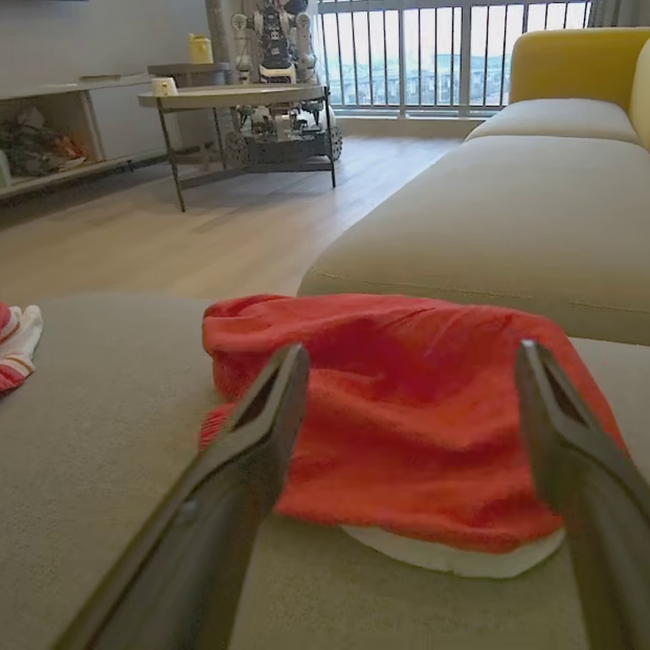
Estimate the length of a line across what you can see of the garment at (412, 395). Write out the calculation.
Actual span ≈ 12.9 cm
Edge pixels: (392, 558), (424, 299)
Span in the image = √((424 − 392)² + (558 − 299)²) = 261 px
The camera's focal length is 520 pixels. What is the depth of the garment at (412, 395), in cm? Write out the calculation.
Distance = focal length × actual span ÷ span in the image = 520 × 12.9 ÷ 261 = 25.7 cm
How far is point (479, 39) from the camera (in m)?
3.22
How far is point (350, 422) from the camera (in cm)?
25.9
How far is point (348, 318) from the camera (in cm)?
29.4
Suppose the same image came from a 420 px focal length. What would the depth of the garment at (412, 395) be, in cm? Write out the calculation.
Distance = focal length × actual span ÷ span in the image = 420 × 12.9 ÷ 261 = 20.8 cm
